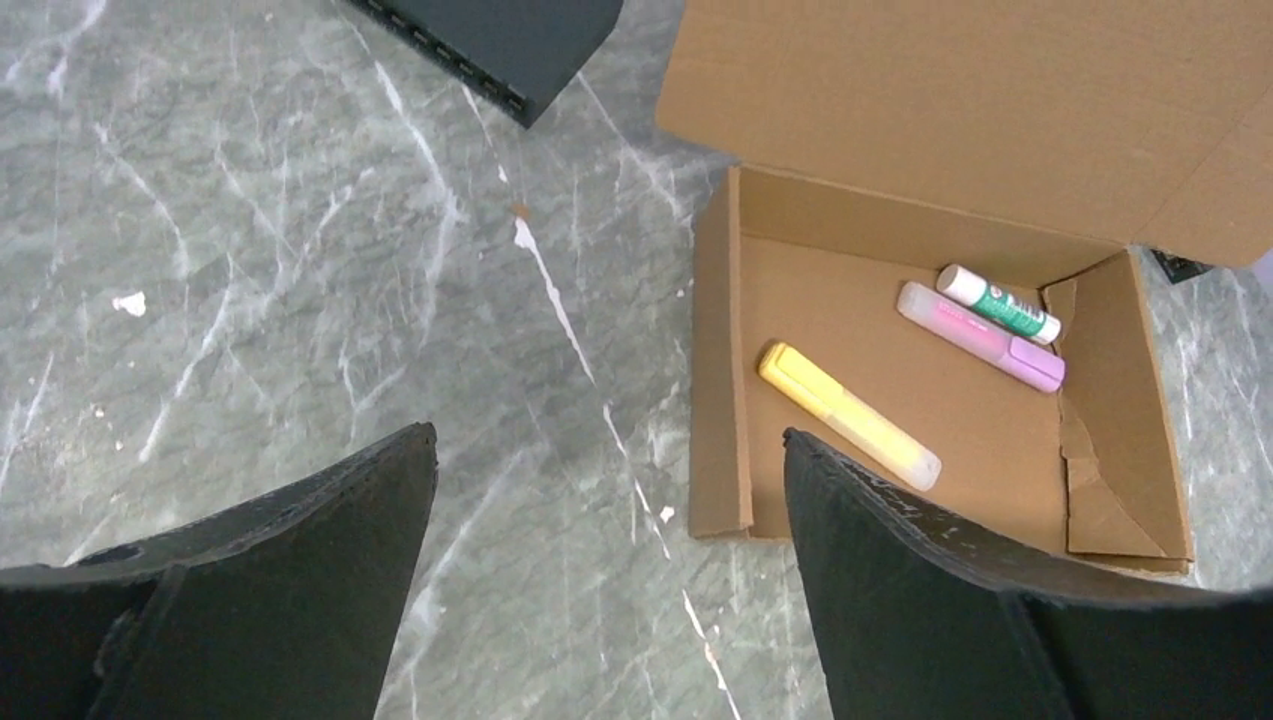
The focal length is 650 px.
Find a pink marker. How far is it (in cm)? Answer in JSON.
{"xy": [929, 311], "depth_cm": 39.1}
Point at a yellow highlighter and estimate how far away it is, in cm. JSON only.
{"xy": [788, 371], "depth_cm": 35.0}
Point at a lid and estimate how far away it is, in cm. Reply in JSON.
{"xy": [1059, 116], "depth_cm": 31.6}
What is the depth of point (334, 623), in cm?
9.9
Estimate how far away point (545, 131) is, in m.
0.369
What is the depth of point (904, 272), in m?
0.409
